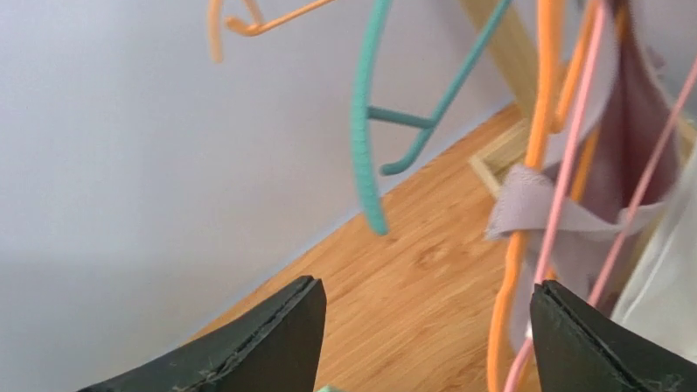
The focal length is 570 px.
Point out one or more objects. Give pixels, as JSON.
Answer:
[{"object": "pink hanger", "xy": [563, 178]}, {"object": "orange hanger", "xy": [549, 71]}]

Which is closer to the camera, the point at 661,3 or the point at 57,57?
the point at 661,3

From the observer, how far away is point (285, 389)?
113 millimetres

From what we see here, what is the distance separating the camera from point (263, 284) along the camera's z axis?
3.173 feet

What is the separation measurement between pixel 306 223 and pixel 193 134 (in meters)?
0.24

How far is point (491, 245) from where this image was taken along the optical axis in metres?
0.75

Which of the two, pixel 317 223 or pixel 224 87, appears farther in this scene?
pixel 317 223

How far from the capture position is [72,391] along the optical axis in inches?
40.49

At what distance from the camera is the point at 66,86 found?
683 mm

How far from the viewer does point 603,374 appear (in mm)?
78

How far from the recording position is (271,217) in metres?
0.89

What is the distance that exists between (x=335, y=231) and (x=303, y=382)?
0.81m

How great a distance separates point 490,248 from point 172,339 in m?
0.59

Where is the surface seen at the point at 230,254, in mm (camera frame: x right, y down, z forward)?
(-182, 93, 917)

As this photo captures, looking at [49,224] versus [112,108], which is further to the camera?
[49,224]

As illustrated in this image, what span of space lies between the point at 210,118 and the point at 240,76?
71mm

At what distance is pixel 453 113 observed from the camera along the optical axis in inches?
33.54

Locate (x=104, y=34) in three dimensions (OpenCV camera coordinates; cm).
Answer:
(-26.0, -17.3, 65.8)
